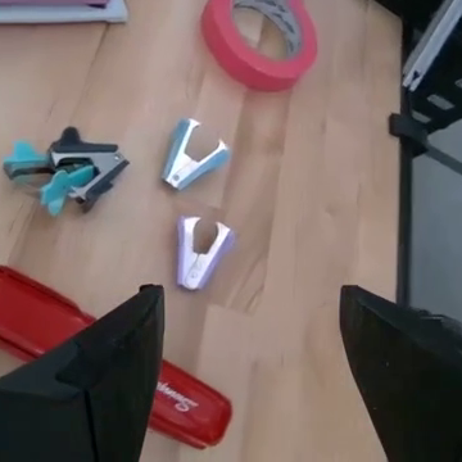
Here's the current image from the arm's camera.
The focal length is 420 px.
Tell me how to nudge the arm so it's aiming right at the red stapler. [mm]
120 millimetres left / 61 millimetres down.
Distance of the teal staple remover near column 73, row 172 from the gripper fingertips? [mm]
Approximately 209 millimetres.
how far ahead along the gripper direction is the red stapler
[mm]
Approximately 99 millimetres.
